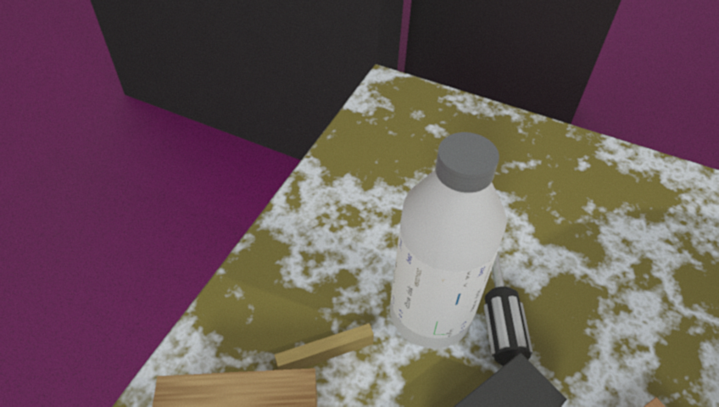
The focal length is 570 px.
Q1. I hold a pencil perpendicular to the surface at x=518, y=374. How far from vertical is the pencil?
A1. 0°.

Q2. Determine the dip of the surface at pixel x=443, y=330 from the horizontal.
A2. 90°.

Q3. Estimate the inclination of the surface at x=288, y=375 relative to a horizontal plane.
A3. 0°.

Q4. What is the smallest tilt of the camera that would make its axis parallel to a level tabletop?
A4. 50°.

